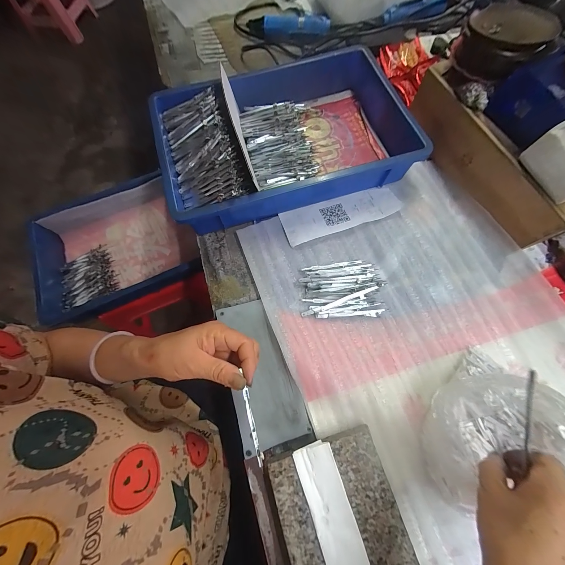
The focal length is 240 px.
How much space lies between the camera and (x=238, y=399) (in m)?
0.32

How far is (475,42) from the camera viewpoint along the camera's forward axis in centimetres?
35.9

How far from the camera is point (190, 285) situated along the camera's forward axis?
610mm

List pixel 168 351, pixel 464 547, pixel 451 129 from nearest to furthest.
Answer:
pixel 168 351
pixel 464 547
pixel 451 129

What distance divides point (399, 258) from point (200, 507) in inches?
16.92

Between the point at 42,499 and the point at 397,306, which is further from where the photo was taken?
the point at 397,306

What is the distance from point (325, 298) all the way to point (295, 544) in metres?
0.29

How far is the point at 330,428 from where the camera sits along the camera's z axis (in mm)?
324

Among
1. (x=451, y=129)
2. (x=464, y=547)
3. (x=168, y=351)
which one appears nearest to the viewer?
(x=168, y=351)

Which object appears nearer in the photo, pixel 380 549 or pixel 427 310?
pixel 380 549

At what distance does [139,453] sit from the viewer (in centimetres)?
22.3

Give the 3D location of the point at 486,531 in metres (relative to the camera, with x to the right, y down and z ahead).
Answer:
(0.170, 0.208, 0.199)

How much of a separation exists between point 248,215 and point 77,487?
366mm

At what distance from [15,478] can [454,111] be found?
678 millimetres

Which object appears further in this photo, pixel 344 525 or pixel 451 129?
pixel 451 129

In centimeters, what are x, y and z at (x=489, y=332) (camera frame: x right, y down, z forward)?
(31.2, 7.5, 35.8)

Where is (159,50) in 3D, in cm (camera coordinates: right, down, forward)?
(-32.3, -60.9, 62.6)

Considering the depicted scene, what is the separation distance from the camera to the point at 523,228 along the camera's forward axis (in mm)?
357

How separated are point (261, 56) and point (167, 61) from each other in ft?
0.78

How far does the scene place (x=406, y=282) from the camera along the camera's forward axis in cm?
38.5

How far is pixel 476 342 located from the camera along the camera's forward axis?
355mm

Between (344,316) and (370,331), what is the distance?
0.04 m

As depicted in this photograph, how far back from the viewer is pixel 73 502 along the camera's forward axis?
0.17 metres
